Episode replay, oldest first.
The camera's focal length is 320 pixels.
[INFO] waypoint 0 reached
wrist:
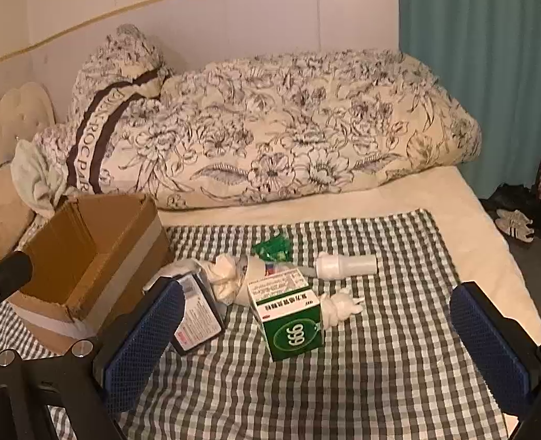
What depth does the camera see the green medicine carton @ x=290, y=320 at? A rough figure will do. Somewhere near 38 cm.
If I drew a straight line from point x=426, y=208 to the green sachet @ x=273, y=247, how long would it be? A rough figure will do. Approximately 33 cm.
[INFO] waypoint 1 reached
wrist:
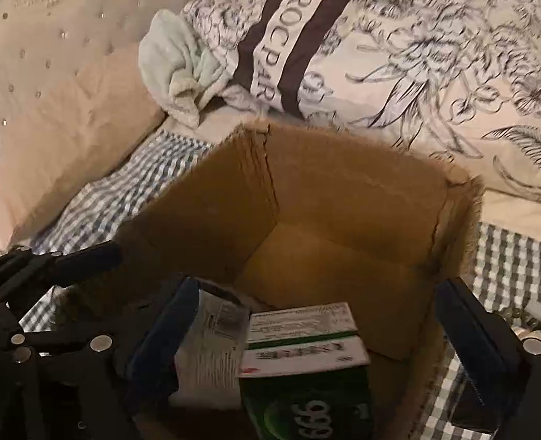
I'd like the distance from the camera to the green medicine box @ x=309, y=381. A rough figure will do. Approximately 16 cm.
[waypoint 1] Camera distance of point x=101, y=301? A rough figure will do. Roughly 22 cm.
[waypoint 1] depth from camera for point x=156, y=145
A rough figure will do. Its depth is about 59 cm.
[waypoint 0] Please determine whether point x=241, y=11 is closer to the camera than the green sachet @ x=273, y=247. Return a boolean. False
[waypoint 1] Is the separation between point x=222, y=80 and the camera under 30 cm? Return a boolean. False
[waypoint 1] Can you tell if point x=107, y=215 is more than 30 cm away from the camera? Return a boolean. True
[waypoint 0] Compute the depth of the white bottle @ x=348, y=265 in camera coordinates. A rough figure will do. It's about 50 cm away.
